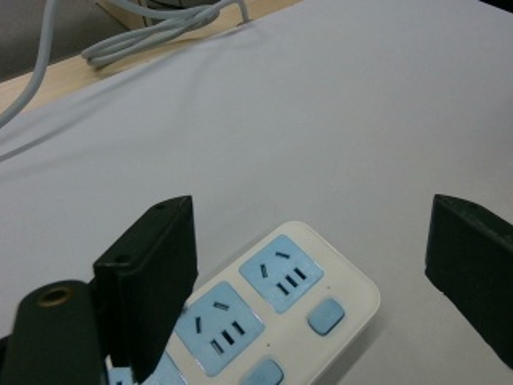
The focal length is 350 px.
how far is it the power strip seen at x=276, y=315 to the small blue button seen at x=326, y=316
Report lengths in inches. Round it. 1
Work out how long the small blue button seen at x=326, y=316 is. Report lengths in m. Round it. 0.02
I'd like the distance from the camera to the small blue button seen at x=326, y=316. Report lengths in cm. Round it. 17
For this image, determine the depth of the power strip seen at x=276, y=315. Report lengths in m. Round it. 0.17
